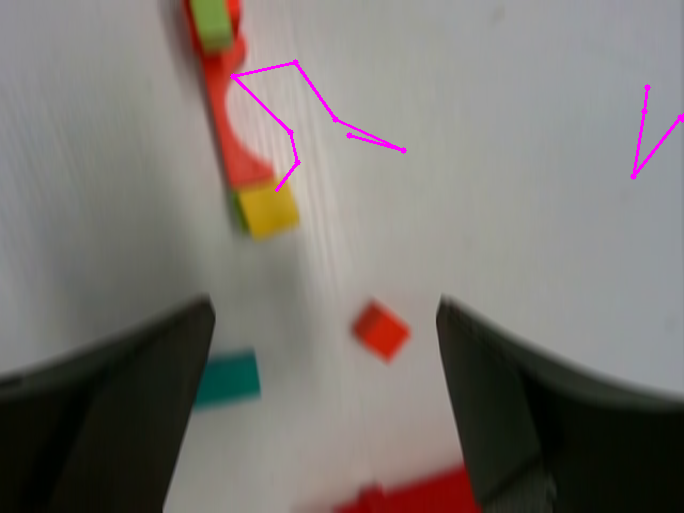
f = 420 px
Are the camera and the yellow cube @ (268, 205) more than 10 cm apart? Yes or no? Yes
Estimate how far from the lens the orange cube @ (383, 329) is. From the viewpoint of this photo, the orange cube @ (383, 329) is 26.3 cm away.
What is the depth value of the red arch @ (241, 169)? The red arch @ (241, 169) is at a depth of 22.2 cm.
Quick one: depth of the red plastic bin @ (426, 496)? The range from the camera to the red plastic bin @ (426, 496) is 30.4 cm.
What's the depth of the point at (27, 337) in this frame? The picture puts the point at (27, 337) at a depth of 22.8 cm.
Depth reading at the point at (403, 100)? Judging by eye, the point at (403, 100) is 26.5 cm from the camera.
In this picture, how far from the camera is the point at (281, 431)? The point at (281, 431) appears at a camera distance of 28.1 cm.
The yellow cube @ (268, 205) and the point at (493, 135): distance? The yellow cube @ (268, 205) and the point at (493, 135) sit about 17.3 cm from each other.
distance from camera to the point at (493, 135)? The camera is separated from the point at (493, 135) by 28.6 cm.
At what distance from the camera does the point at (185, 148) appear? The point at (185, 148) lies at roughly 23.4 cm from the camera.
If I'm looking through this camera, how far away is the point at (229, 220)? From the viewpoint of this photo, the point at (229, 220) is 24.8 cm away.
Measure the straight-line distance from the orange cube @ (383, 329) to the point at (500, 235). The estimated distance from the point at (500, 235) to the orange cube @ (383, 329) is 11.5 cm.
